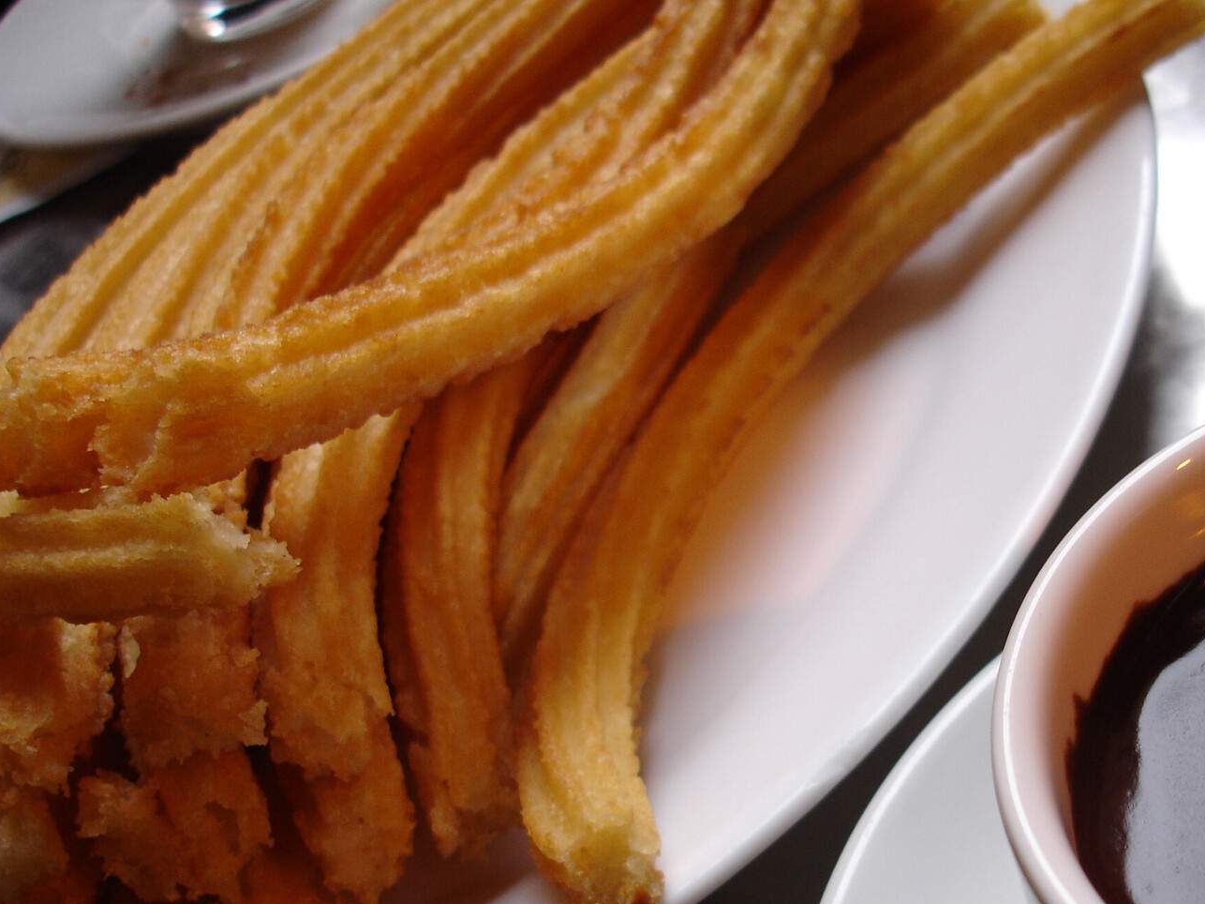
What gripper opening do I need for the fried churro stick at column 451, row 624? Reply in plain English.
=> roughly 0.6 inches
distance camera the fried churro stick at column 451, row 624
Reply in plain English.
=> Roughly 12.0 inches.
